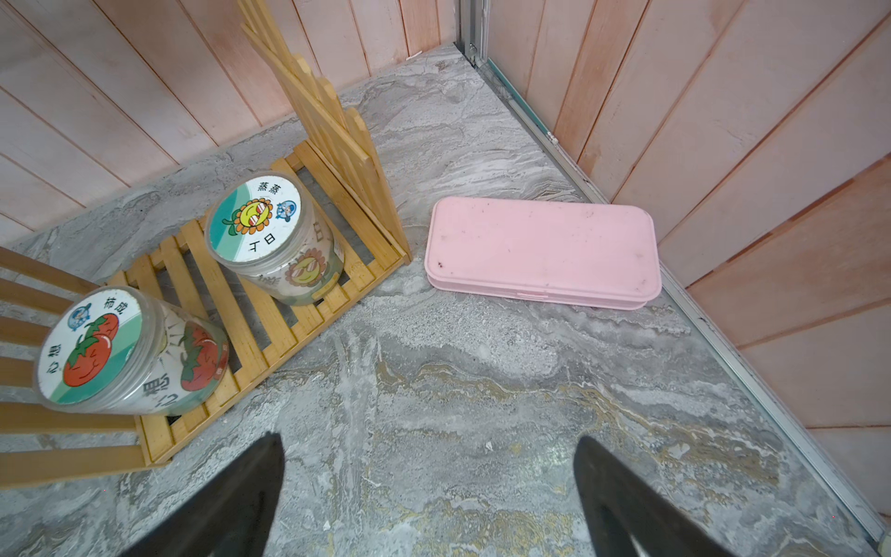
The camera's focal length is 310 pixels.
Work out how far the gripper fingertips are from the pink case seen at column 540, row 250. 0.228 m
